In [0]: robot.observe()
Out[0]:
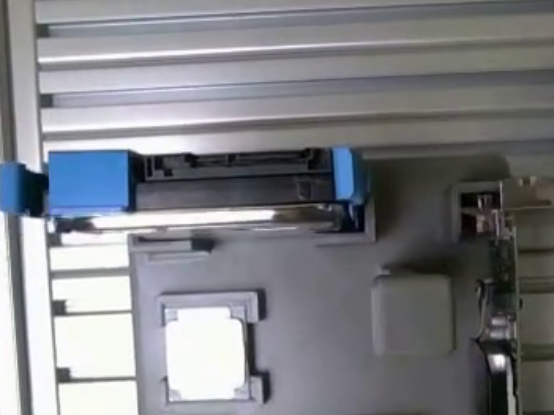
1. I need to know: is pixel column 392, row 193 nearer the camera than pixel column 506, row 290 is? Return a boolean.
false
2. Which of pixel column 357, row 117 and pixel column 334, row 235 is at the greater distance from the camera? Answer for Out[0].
pixel column 357, row 117
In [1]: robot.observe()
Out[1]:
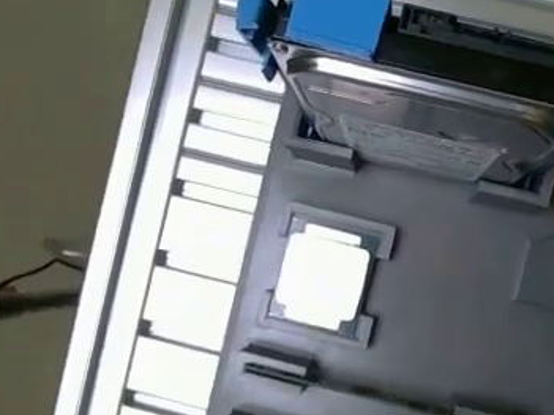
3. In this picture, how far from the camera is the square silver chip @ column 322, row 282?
30.8 centimetres
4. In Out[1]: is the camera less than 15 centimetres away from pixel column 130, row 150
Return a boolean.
false
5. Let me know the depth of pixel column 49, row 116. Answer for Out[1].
129.2 centimetres
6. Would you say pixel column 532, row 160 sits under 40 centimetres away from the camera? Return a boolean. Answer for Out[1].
true
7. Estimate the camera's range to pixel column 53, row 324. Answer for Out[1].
124.2 centimetres
